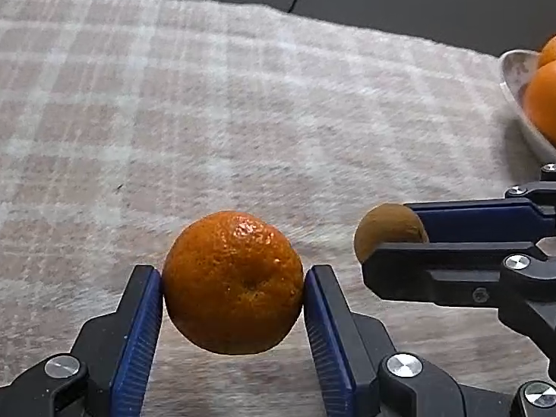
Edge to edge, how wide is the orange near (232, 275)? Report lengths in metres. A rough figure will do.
~0.04 metres.
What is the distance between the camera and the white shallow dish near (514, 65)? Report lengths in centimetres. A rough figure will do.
~30 centimetres.
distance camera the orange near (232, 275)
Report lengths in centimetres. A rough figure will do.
~11 centimetres.
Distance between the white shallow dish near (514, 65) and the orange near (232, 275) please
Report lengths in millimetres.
~303 millimetres.
